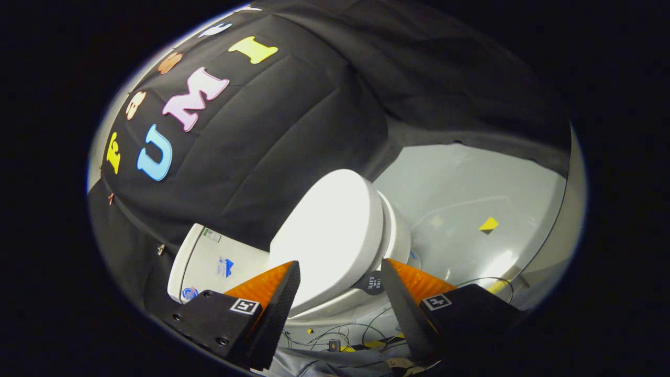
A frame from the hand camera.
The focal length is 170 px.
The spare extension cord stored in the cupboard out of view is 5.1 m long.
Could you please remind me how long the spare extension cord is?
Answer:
The spare extension cord is 5.1 m long.
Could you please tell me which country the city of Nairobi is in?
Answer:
Kenya
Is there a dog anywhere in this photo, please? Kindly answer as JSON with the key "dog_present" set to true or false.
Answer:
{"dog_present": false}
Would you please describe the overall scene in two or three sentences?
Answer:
This is a fisheye view with a white toilet in the middle and two gripper fingers, black and orange, reaching in from below. Behind it hangs dark fabric decorated with large colourful letters. A shiny grey surface and some loose cables can also be seen.
From where this photo was taken, how far away is the spot at pixel (289, 168)? In centimeters, please. Write numbers in words.
Answer:
eighty-two centimetres
Depth-wise, which is further back, the spot at pixel (357, 102) or the spot at pixel (273, 88)?
Answer:
the spot at pixel (357, 102)
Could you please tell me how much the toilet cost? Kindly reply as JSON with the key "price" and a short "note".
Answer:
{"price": null, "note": "The photo can't show what the toilet cost, so I can't tell."}
Please tell me the depth of the white tank at (209, 258) as seen from the camera. In centimeters, please. Write numbers in words.
Answer:
thirty-four centimetres
i need the depth for the black cloth wall at (293, 104)
In centimeters, please. Write numbers in words.
Answer:
sixty-eight centimetres
